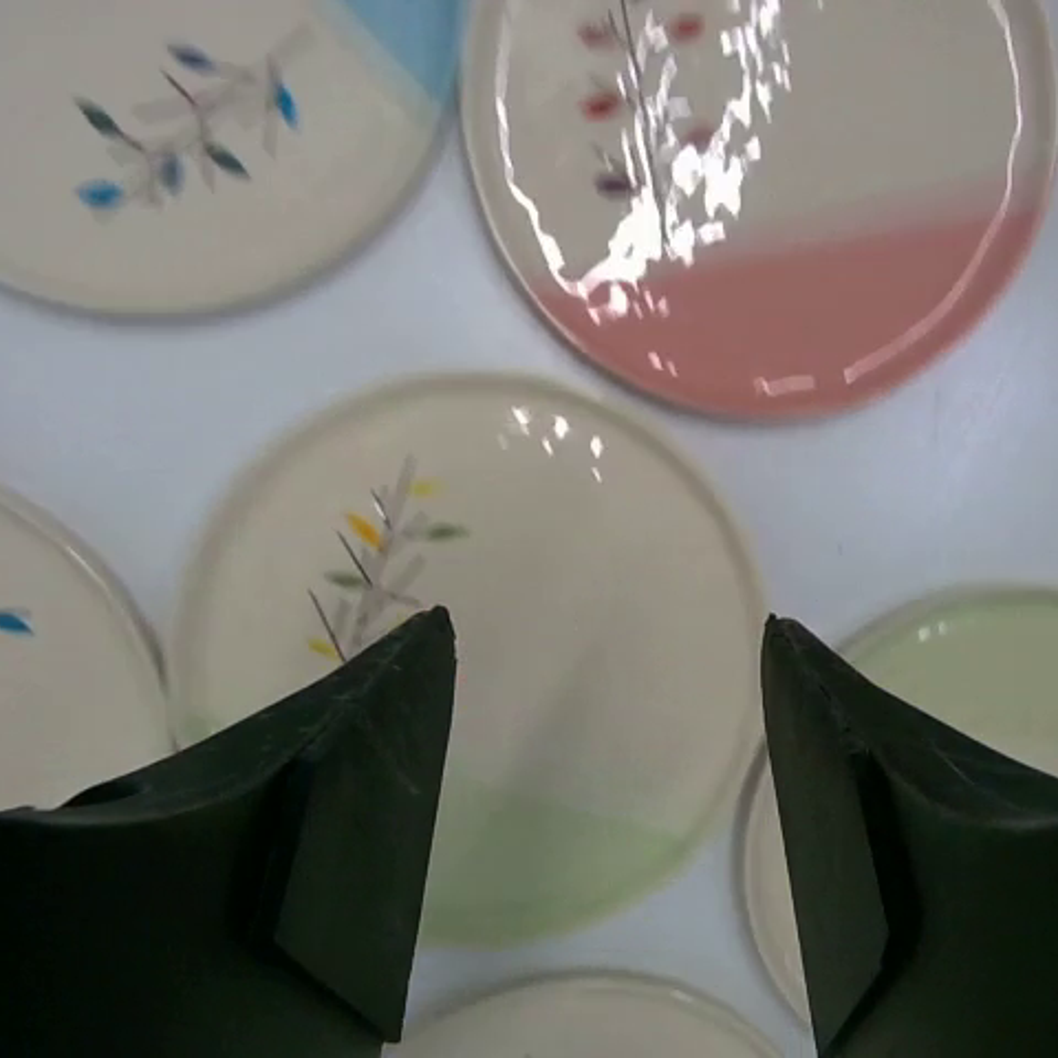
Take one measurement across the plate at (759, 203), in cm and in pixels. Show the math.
True size ≈ 20.3 cm
Opposite edges: (483, 209), (1043, 209)
Size in the image = 1043 − 483 = 560 px
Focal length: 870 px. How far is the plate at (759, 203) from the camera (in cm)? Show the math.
Depth = focal length × true size ÷ size in the image = 870 × 20.3 ÷ 560 = 31.5 cm
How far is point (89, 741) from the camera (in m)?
0.29
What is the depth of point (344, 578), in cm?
30.3
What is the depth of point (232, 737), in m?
0.09
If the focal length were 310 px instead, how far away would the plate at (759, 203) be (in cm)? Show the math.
Depth = focal length × true size ÷ size in the image = 310 × 20.3 ÷ 560 = 11.2 cm
